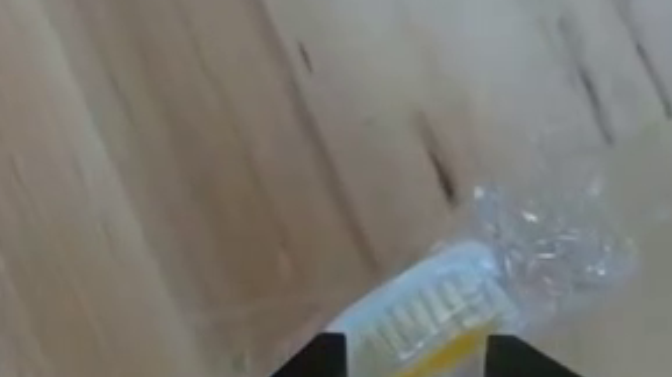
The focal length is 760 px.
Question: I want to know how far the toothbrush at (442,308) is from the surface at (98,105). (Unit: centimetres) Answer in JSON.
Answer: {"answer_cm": 6.6}

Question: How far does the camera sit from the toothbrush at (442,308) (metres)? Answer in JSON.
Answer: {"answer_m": 0.122}

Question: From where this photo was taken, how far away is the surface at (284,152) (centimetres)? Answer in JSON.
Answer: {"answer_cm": 12.5}

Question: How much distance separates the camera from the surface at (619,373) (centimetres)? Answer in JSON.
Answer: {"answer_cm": 12.2}

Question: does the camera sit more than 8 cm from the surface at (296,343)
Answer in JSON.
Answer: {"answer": true}

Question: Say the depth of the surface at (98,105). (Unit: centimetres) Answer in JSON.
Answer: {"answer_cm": 12.8}

